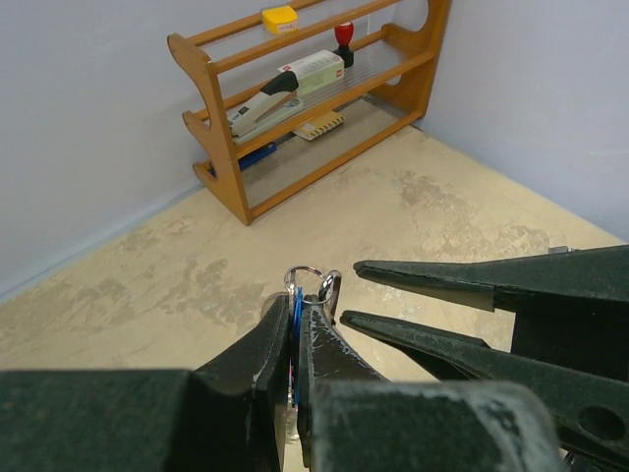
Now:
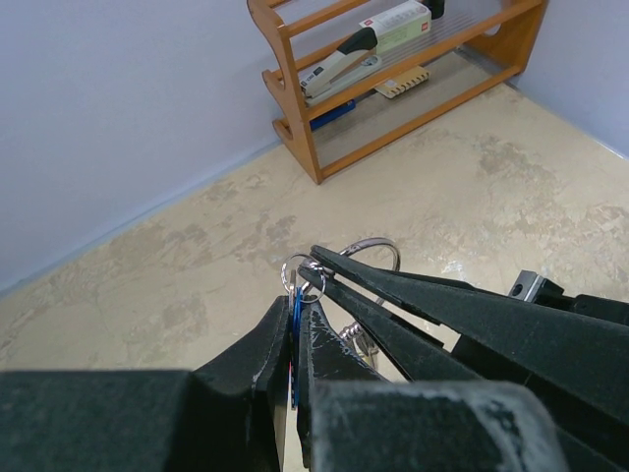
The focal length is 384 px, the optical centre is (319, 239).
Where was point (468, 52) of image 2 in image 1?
[374, 100]
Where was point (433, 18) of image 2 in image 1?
[346, 66]
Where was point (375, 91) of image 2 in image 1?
[294, 135]
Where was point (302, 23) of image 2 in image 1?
[229, 60]
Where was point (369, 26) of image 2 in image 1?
[288, 70]
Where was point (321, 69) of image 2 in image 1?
[247, 109]
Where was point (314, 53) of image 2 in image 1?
[237, 95]
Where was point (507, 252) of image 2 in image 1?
hidden
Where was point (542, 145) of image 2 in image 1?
[451, 176]
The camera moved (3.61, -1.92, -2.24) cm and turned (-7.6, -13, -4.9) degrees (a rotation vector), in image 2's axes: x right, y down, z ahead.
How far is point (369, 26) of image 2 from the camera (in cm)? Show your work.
Same point in image 1: (288, 70)
Lens distortion: small
With the camera's turn undone = (288, 70) rotated by (7.6, 13, 4.9) degrees = (395, 4)
Shift in x = 395 - 369 = 26 px
Pixels from centre = 395 - 319 = 76 px
Depth = (focal length · move right - pixels from centre · move ahead) / shift = (384 · 3.61 - 76 · (-2.24)) / 26 = (1386.24 - (-170.24)) / 26 = 1556.48 / 26 = 59.9 cm
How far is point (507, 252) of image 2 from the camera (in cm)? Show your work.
Same point in image 1: hidden, so can't triangulate
Estimated depth ≈ 57.4 cm
